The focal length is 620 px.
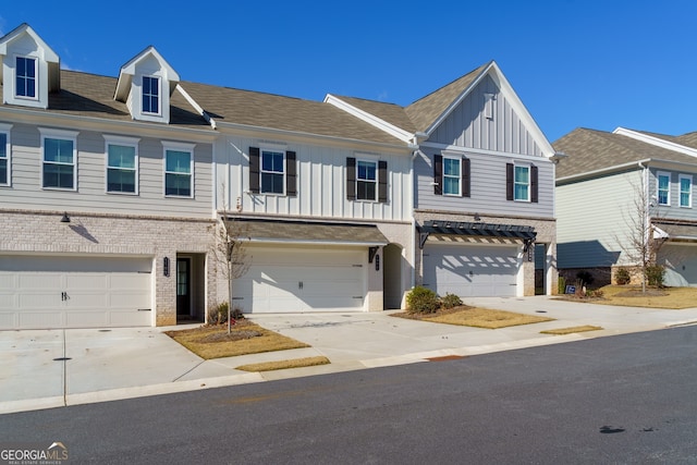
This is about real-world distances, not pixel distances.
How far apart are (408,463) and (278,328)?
12296 millimetres

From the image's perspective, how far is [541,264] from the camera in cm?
3247

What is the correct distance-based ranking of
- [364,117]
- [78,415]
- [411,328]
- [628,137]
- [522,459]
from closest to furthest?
[522,459], [78,415], [411,328], [364,117], [628,137]

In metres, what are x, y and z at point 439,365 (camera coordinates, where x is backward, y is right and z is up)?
(-12.30, 1.82, -2.66)

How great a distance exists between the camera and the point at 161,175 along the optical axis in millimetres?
19969

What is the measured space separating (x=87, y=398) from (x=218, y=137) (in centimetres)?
1194

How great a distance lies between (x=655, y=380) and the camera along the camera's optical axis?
31.9ft

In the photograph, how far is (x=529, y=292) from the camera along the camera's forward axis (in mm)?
26547

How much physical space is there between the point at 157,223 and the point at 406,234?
932cm

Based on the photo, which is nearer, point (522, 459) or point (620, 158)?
point (522, 459)

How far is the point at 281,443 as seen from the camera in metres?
7.01

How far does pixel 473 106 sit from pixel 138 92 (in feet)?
43.4

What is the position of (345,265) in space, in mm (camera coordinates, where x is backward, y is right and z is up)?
(-22906, -101, -1216)

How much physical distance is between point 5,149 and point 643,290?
23.8 meters

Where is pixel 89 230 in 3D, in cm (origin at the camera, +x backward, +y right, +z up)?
(-1889, -794, 7)

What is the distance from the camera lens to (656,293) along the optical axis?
24938 millimetres

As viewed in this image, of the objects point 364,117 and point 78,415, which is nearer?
point 78,415

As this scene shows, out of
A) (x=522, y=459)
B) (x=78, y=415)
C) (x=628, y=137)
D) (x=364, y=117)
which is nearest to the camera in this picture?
(x=522, y=459)

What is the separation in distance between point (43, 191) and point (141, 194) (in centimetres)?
280

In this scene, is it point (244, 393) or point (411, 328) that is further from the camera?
point (411, 328)

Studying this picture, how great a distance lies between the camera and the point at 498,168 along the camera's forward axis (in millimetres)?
25938

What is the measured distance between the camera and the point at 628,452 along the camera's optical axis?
6.29 metres

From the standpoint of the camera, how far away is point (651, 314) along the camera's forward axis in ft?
65.3
